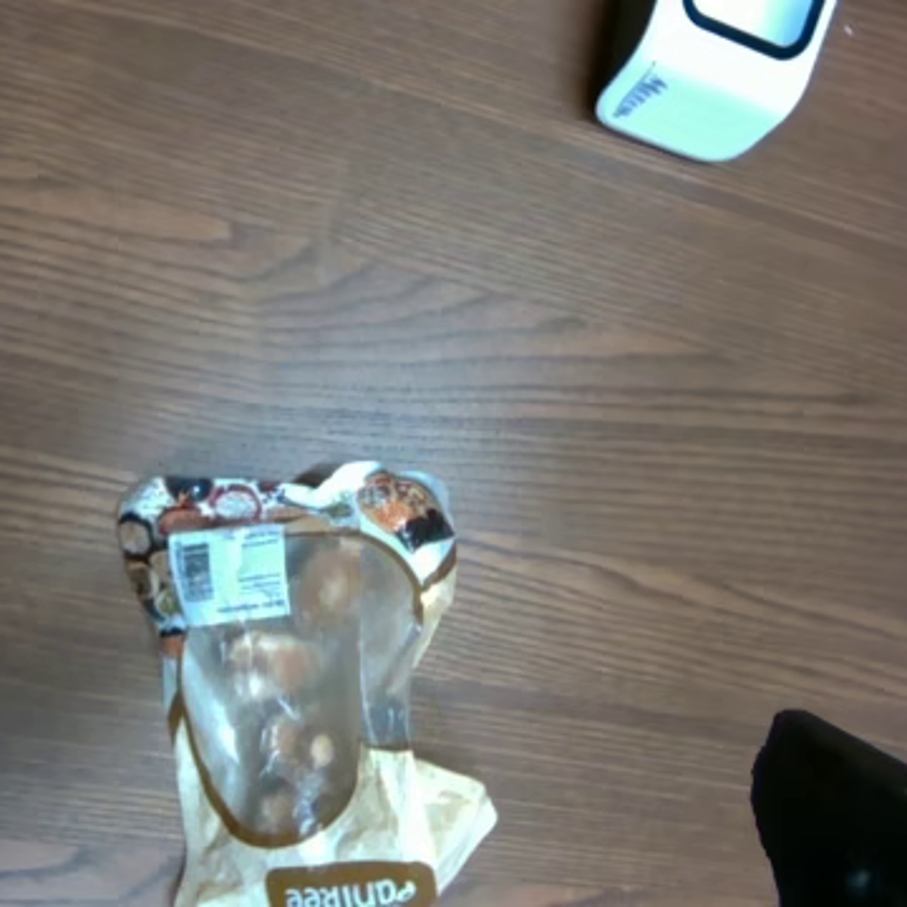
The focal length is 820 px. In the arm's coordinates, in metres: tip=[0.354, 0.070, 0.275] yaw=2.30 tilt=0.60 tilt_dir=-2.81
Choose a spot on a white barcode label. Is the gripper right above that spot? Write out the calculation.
White barcode label: pixel (228, 563)
Going straight down, the gripper lands at: (202, 591)
Error right in the image ≈ 0.010 m
Error up in the image ≈ 0.011 m
Image right, in the arm's axes = (cos(yaw), sin(yaw)) = (cos(2.30), sin(2.30)) = (-0.666, 0.746)
Image up, in the arm's axes = (-sin(yaw), cos(yaw)) = (-0.746, -0.666)
Move = error right · image right + error up · image up = 0.010 · (-0.666, 0.746) + 0.011 · (-0.746, -0.666) = (-0.015, 0.000) m
Target = tip + move = (0.354, 0.070) + (-0.015, 0.000) = (0.339, 0.070) m
Length of the move = √((-0.015)² + 0.000²) = 0.015 m
Lined up (within 0.02 m)? 0.015 < 0.02, so yes
